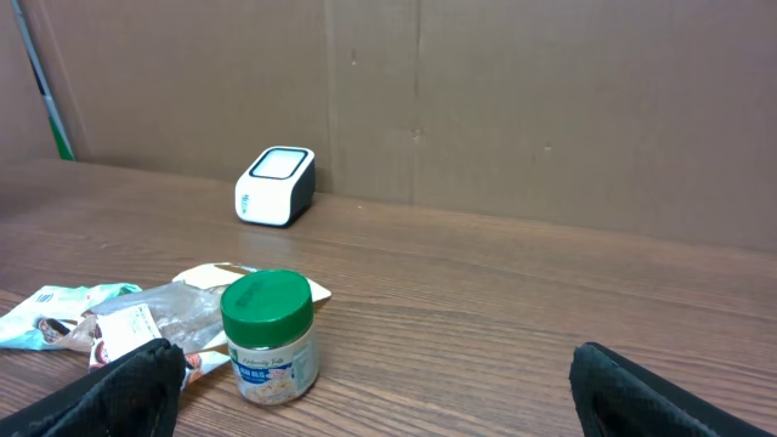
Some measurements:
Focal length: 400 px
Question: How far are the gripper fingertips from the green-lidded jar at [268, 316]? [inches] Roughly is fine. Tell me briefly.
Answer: 8 inches, roughly.

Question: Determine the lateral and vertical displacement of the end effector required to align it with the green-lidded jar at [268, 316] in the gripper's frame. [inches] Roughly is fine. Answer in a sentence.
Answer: The gripper should go 3 inches to the left and 4 inches down.

